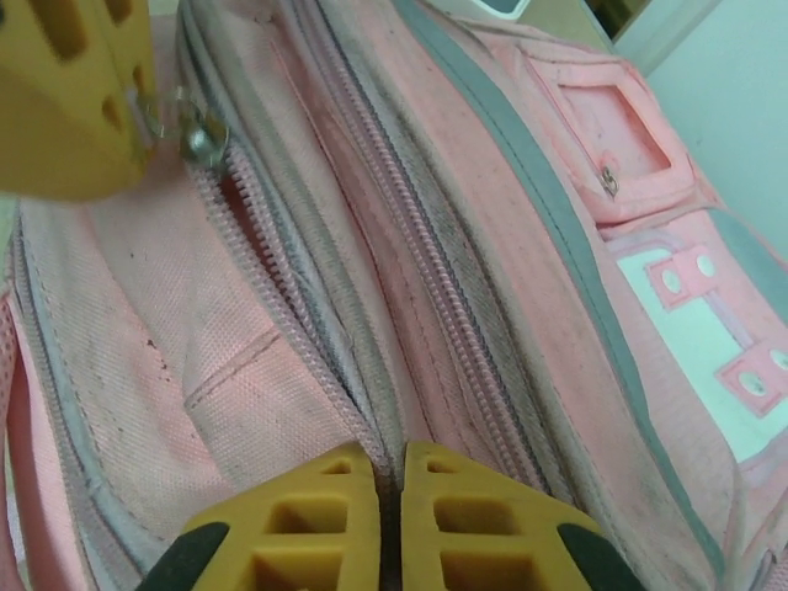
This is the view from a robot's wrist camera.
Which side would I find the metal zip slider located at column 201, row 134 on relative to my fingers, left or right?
Left

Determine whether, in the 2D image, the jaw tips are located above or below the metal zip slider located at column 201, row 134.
Below

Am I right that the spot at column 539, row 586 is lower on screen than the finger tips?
Yes

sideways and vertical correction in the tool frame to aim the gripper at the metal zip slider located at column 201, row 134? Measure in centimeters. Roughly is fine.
3 centimeters to the left, 6 centimeters up

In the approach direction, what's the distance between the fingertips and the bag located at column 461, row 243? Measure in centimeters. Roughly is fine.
Approximately 3 centimeters

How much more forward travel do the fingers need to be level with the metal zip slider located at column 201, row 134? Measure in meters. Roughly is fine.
Approximately 0.02 meters

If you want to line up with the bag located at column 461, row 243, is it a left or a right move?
Right

